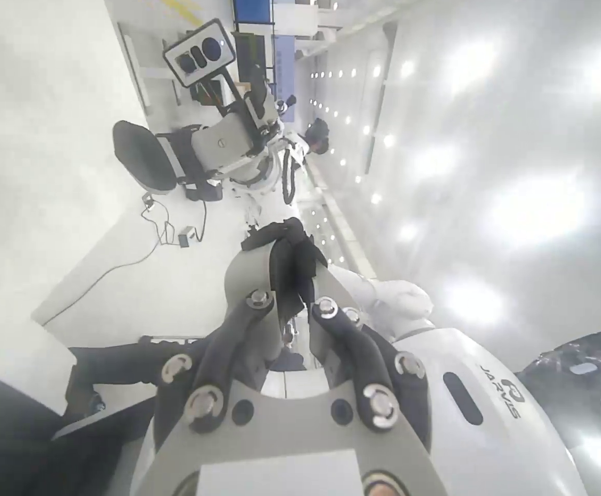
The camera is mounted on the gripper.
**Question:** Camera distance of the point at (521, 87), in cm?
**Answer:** That's 333.4 cm.

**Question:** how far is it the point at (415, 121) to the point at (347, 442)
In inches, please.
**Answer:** Around 226.8 in.

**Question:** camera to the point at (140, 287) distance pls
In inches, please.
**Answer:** The point at (140, 287) sits about 59.0 in away.

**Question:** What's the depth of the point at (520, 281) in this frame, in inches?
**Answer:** It's 139.2 in away.

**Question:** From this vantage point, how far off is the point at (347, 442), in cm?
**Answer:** Close to 5.3 cm.

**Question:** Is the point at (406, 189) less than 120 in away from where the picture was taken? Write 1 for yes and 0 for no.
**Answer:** 0

